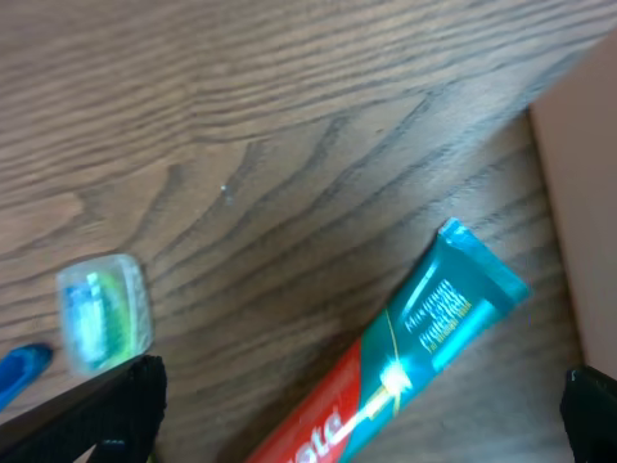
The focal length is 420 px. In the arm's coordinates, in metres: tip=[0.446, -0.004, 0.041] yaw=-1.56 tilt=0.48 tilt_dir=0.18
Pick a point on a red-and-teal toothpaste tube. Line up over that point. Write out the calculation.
Red-and-teal toothpaste tube: at (402, 358)
Going straight down, the gripper lands at: (369, 339)
Error right in the image ≈ 0.010 m
Error up in the image ≈ -0.005 m
Image right, in the arm's axes = (cos(yaw), sin(yaw)) = (cos(-1.56), sin(-1.56)) = (0.011, -1.000)
Image up, in the arm's axes = (-sin(yaw), cos(yaw)) = (1.000, 0.011)
Move = error right * image right + error up * image up = 0.010 * (0.011, -1.000) + (-0.005) * (1.000, 0.011) = (-0.005, -0.010) m
New position = tip + move = (0.446, -0.004) + (-0.005, -0.010) = (0.441, -0.014) m
Length of the move = sqrt((-0.005)^2 + (-0.010)^2) = 0.011 m
Already lined up (within 0.02 m)? 0.011 < 0.02, so yes
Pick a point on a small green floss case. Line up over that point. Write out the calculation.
Small green floss case: at (102, 313)
Going straight down, the gripper lands at: (369, 339)
Error right in the image ≈ -0.088 m
Error up in the image ≈ 0.008 m
Image right, in the arm's axes = (cos(yaw), sin(yaw)) = (cos(-1.56), sin(-1.56)) = (0.011, -1.000)
Image up, in the arm's axes = (-sin(yaw), cos(yaw)) = (1.000, 0.011)
Move = error right * image right + error up * image up = -0.088 * (0.011, -1.000) + 0.008 * (1.000, 0.011) = (0.007, 0.088) m
New position = tip + move = (0.446, -0.004) + (0.007, 0.088) = (0.453, 0.084) m
Length of the move = sqrt(0.007^2 + 0.088^2) = 0.088 m
Already lined up (within 0.02 m)? 0.088 >= 0.02, so no
